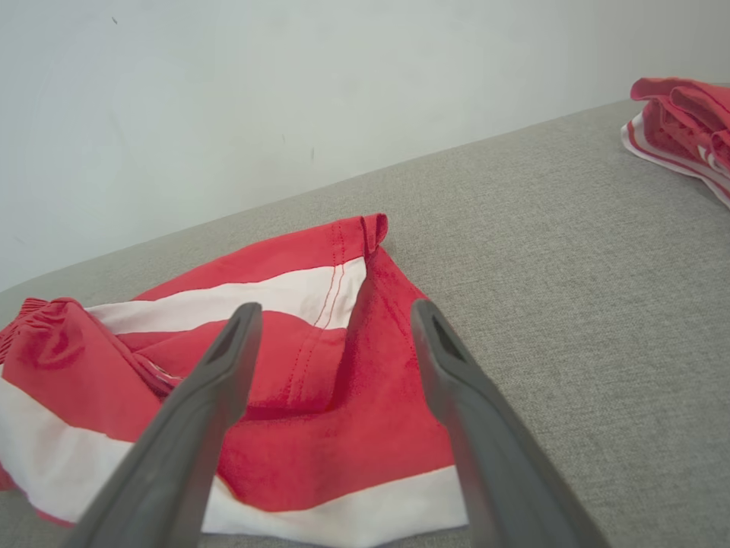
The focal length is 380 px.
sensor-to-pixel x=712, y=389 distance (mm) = 136
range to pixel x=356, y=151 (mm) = 580
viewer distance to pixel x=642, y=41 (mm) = 506
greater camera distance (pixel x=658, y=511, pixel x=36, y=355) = pixel x=36, y=355
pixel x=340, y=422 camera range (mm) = 149
